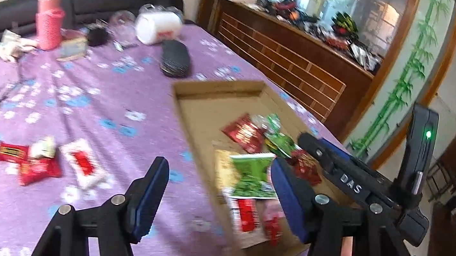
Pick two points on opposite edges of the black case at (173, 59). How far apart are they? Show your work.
True size ~ 6.5 cm
Opposite edges: (160, 59), (190, 59)
Size in the image = 190 - 160 = 30 px
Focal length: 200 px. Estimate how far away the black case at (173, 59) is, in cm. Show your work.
Distance = focal length * true size / size in the image = 200 * 6.5 / 30 = 43.3 cm
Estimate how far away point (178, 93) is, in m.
0.333
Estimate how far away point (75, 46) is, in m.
0.400
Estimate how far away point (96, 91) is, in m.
0.300
